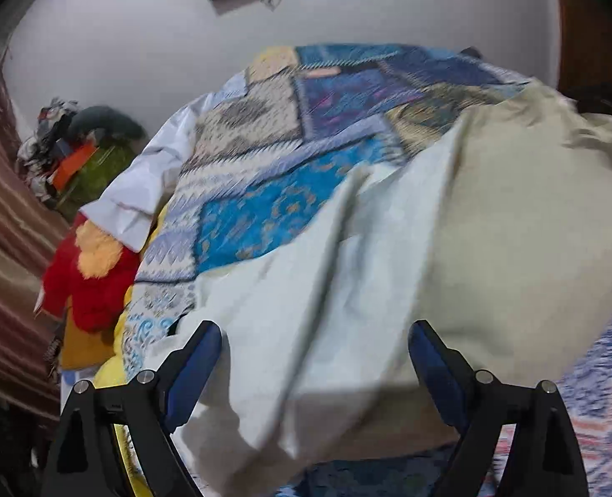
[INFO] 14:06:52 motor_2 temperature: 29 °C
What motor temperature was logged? The logged temperature of motor_2 was 29 °C.
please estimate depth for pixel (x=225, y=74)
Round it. 43 in
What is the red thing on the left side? A red plush toy
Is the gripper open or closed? The gripper is open.
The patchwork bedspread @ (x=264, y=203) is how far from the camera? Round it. 12 in
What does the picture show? A gripper with two black jaws is held over a bed with a patchwork cover and some crumpled white and beige fabric, with a red plush toy and other items off to the left.
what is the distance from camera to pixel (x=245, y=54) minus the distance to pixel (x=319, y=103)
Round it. 23 in
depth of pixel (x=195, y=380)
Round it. 3 in
